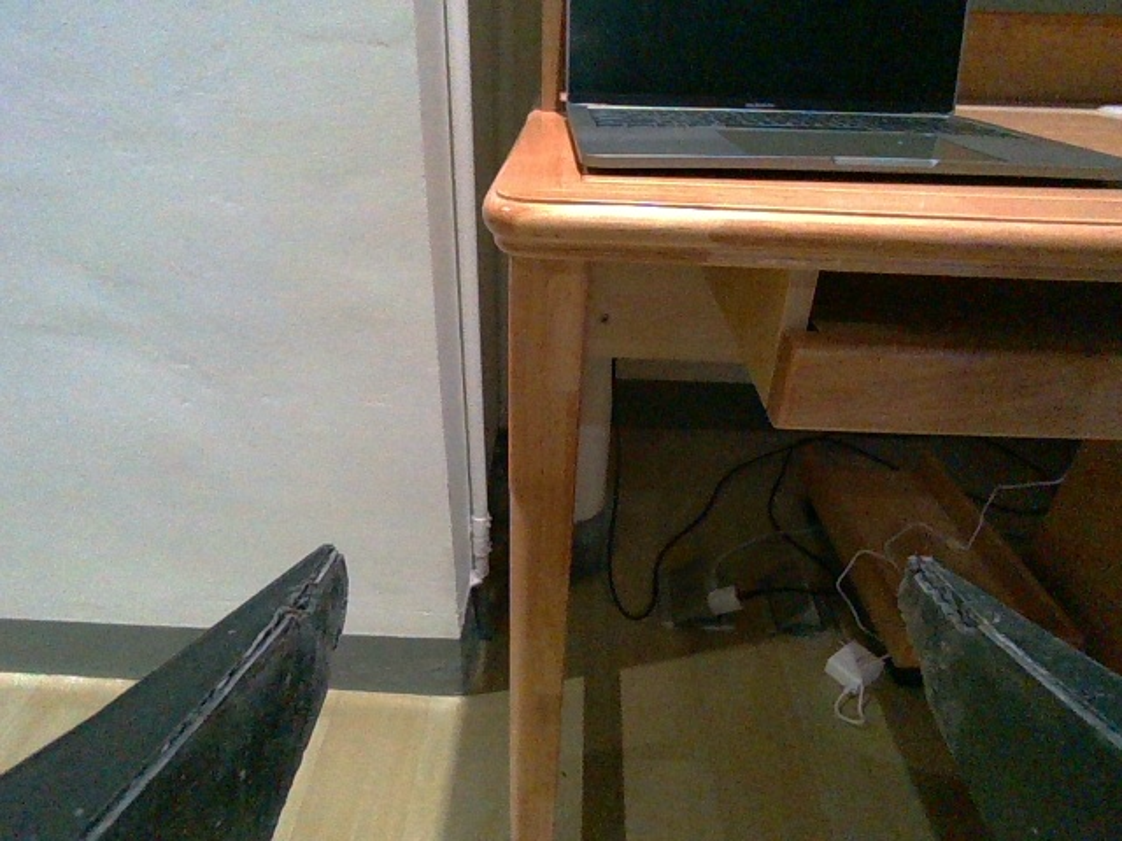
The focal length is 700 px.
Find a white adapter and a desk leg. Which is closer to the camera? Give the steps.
White adapter: pixel (854, 666), depth ≈ 95.8 cm
Desk leg: pixel (547, 288), depth ≈ 33.3 cm
Comparison: 33.3 < 95.8
Answer: desk leg
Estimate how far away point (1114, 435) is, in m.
0.335
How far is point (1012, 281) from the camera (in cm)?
36.9
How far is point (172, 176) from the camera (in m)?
0.607
